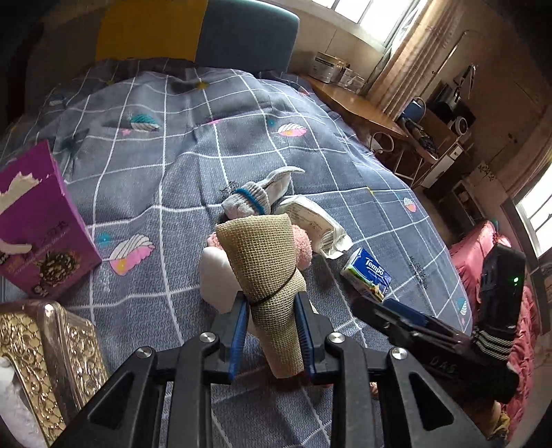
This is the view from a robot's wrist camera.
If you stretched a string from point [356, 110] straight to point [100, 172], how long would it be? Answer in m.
0.949 metres
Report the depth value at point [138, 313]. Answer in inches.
7.0 inches
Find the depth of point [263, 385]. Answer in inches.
7.3 inches
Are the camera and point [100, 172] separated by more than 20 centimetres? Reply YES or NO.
YES
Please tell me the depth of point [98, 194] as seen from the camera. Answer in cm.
21.9 centimetres
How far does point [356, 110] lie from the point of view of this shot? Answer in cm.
75.5 centimetres
